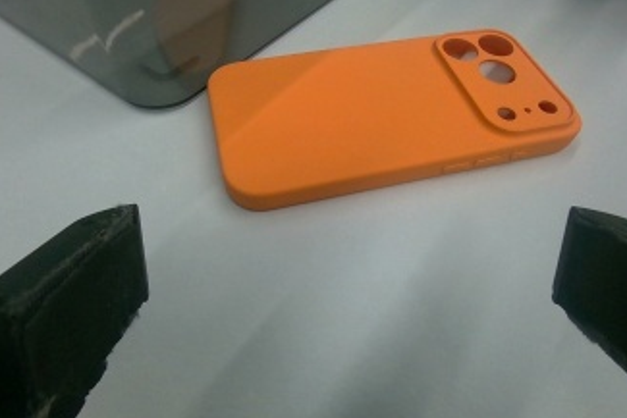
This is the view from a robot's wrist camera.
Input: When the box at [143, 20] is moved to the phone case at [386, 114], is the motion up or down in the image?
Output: down
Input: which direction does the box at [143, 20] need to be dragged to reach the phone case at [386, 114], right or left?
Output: right
